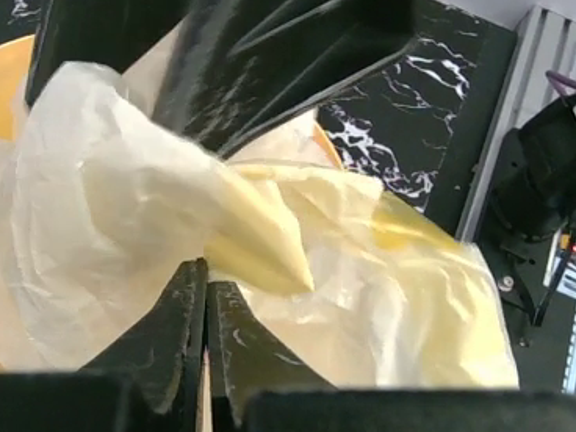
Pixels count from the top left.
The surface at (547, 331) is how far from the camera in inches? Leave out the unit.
22.7
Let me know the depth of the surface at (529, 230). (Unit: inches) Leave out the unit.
23.4
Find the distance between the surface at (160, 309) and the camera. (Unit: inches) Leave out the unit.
4.2
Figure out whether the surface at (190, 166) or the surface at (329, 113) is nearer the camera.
surface at (190, 166)
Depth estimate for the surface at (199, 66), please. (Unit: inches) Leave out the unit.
5.0
